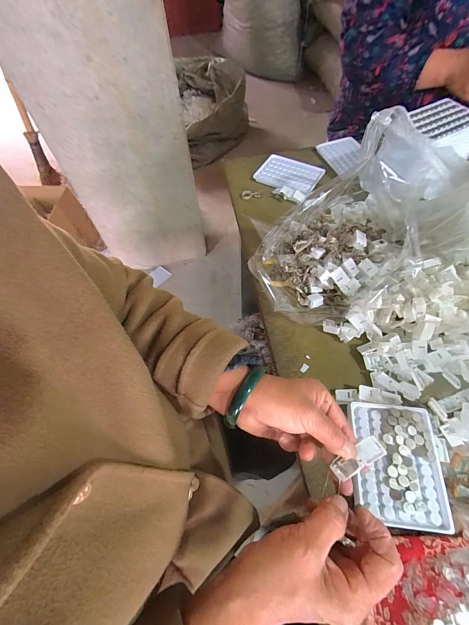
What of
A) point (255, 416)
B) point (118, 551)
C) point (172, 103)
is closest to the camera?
point (118, 551)

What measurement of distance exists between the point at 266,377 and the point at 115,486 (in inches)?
6.08

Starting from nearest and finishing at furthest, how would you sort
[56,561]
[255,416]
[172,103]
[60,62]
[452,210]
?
1. [56,561]
2. [255,416]
3. [452,210]
4. [60,62]
5. [172,103]

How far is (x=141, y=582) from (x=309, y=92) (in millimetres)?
2580

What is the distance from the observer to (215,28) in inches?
82.53

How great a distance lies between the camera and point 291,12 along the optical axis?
1.72 meters

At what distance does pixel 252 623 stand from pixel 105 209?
1201mm

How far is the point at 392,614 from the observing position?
0.803 ft

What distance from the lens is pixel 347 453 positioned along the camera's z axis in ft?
0.81

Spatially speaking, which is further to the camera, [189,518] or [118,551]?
[189,518]

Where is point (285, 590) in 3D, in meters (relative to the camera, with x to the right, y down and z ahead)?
(0.035, 0.193, 0.176)

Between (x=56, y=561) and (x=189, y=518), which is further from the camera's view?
(x=189, y=518)

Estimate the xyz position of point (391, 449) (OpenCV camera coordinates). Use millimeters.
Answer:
(182, 163, 314)

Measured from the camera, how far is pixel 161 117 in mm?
889

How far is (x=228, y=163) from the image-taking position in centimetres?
65.9

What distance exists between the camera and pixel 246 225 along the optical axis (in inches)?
21.30

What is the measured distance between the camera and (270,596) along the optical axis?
7.01 inches

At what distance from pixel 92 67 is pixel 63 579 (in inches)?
39.36

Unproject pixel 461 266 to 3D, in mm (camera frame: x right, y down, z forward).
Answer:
(364, -68, 462)

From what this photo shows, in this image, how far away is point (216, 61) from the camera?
5.546ft

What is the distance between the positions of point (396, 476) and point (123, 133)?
1.06 meters

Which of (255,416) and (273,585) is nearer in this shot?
(273,585)

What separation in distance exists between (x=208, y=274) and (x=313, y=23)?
1.66 metres
